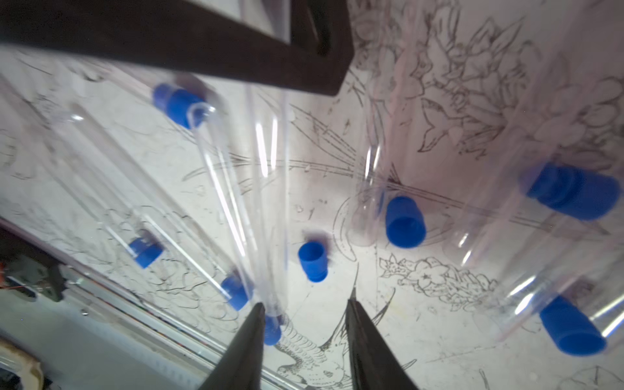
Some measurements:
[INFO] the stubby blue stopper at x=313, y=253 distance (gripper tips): 0.033 meters
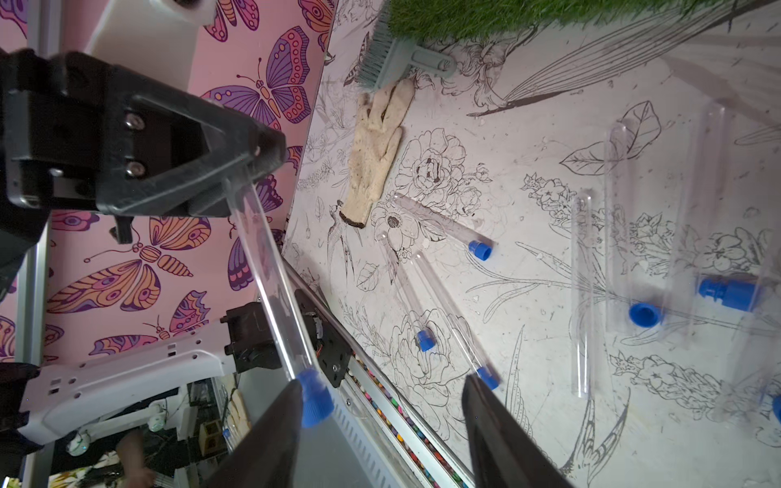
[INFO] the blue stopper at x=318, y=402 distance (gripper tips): 0.044 meters
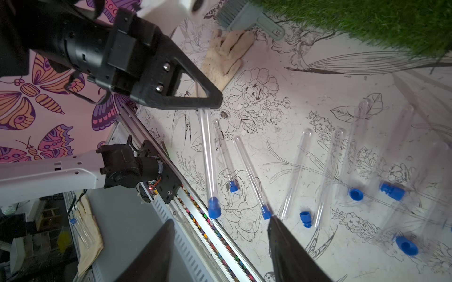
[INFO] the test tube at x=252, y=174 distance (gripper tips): 0.233 meters
